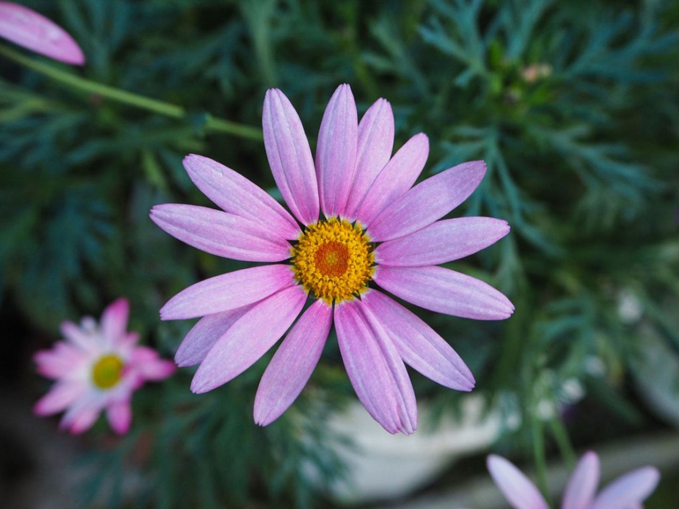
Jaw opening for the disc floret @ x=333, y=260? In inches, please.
0.5 inches.
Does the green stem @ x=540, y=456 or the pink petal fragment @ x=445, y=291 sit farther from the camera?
The green stem.
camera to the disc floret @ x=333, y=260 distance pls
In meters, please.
0.147 meters.
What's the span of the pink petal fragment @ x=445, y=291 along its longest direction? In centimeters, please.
2.0 centimeters.
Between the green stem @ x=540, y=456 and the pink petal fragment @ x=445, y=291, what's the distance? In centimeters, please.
5.4 centimeters.
